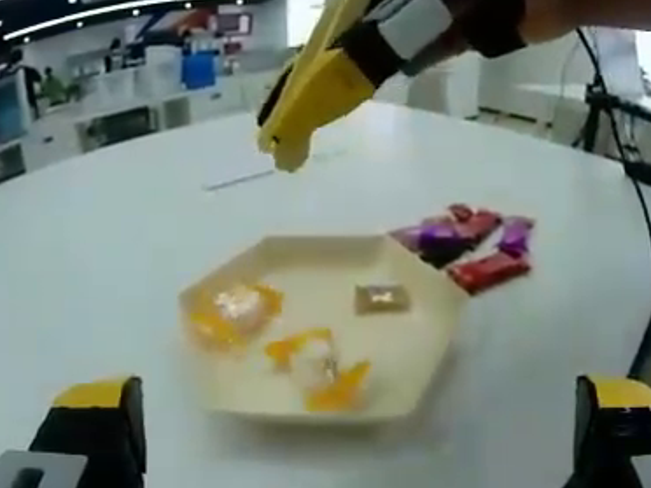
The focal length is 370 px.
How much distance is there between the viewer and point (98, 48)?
494.5cm

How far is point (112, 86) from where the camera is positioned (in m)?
1.935

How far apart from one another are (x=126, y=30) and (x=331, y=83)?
710.8 centimetres

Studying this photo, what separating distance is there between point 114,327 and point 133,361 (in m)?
0.053

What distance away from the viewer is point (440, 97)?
3999 mm

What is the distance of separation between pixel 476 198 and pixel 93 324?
0.498 meters

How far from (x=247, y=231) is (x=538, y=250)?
0.339 metres

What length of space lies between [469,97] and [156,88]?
3.688 metres

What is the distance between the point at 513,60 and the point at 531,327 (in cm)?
509.4

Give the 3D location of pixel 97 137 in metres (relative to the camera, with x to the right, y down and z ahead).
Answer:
(-2.041, -0.896, 2.728)

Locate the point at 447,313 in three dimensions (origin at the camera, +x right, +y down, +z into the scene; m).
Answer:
(0.094, 0.055, 0.275)

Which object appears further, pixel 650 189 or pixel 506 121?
pixel 506 121

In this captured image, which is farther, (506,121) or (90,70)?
(90,70)

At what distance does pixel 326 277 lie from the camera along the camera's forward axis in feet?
1.123

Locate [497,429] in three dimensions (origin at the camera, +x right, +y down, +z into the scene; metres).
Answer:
(0.104, 0.118, 0.193)

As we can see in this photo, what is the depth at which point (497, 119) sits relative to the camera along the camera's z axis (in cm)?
440.2

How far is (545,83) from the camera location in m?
3.799

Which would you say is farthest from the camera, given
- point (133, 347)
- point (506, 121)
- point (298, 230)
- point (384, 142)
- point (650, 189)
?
point (506, 121)

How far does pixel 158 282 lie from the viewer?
13.95 inches

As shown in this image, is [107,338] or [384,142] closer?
[107,338]

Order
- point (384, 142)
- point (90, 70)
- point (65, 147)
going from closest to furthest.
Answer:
point (384, 142), point (65, 147), point (90, 70)

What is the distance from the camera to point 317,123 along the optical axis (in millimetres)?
163

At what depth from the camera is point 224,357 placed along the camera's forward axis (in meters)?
0.258
